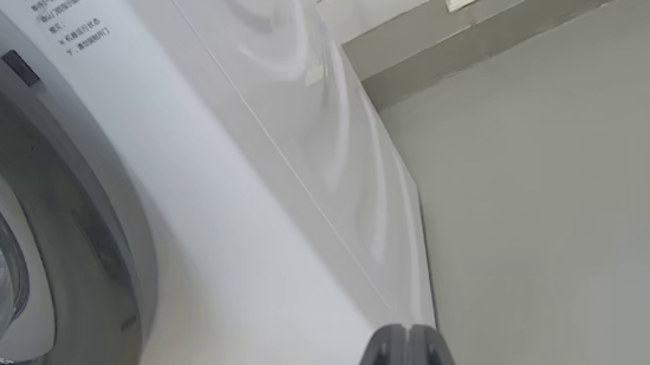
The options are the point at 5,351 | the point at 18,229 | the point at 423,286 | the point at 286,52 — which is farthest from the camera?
the point at 423,286

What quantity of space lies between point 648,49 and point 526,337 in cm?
53.1

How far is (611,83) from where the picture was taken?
31.77 inches

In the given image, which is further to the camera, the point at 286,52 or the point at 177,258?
the point at 286,52

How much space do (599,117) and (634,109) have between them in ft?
0.14

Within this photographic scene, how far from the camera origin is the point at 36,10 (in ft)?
1.06

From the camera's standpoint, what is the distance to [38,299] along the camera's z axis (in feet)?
1.29

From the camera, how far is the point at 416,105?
3.550 feet

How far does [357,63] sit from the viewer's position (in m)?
1.11

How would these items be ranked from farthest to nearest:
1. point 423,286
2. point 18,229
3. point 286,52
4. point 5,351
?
point 423,286 → point 286,52 → point 5,351 → point 18,229

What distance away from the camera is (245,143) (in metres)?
0.37

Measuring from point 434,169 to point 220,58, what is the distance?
21.35 inches

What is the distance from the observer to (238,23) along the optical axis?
0.44 m

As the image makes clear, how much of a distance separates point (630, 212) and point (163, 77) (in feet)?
1.65

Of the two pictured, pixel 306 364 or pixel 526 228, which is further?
pixel 526 228

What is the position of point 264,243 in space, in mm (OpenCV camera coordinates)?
(-40, 43, 399)

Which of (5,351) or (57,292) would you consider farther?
(5,351)

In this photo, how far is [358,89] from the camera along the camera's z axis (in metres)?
0.70

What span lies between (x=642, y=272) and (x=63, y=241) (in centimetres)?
49.6

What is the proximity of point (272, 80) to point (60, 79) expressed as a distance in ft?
0.51

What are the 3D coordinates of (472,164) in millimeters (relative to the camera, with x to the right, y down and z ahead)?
(218, -25, 831)

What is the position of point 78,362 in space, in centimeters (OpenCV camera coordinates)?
(-16.8, 12.4, 40.3)

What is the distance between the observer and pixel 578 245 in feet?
1.97
